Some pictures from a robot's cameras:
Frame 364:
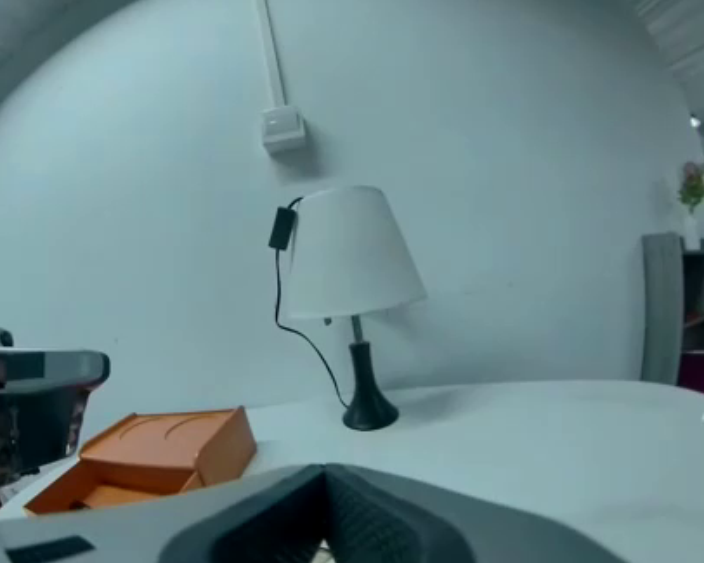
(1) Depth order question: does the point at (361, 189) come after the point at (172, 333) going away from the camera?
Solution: No.
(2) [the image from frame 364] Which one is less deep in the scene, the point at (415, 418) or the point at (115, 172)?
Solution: The point at (415, 418).
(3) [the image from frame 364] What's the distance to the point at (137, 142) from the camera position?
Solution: 520 millimetres.
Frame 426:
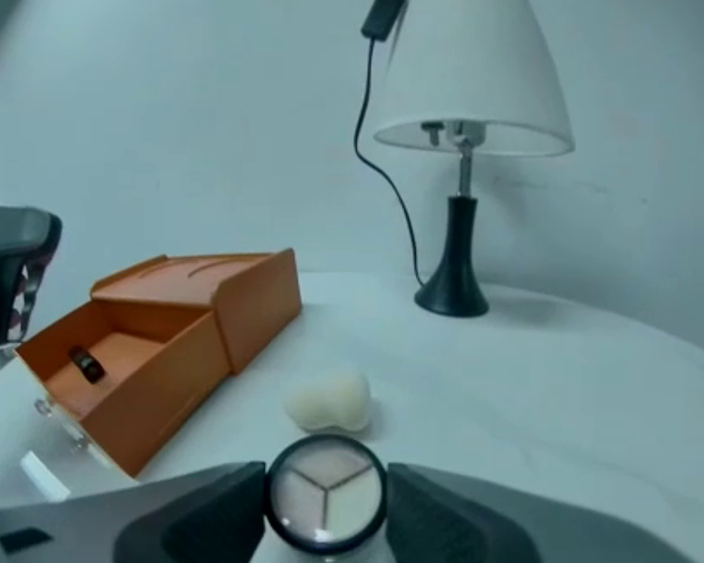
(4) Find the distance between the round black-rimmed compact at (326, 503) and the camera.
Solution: 73 millimetres.
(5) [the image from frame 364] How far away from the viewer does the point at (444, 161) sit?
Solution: 567 millimetres.
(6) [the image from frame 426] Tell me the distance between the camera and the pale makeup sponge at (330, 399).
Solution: 142 millimetres.
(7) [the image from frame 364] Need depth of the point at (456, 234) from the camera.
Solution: 562 millimetres.
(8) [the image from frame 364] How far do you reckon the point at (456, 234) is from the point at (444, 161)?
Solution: 165 millimetres.
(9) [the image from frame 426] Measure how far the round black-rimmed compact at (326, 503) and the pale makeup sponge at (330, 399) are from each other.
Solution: 70 millimetres.
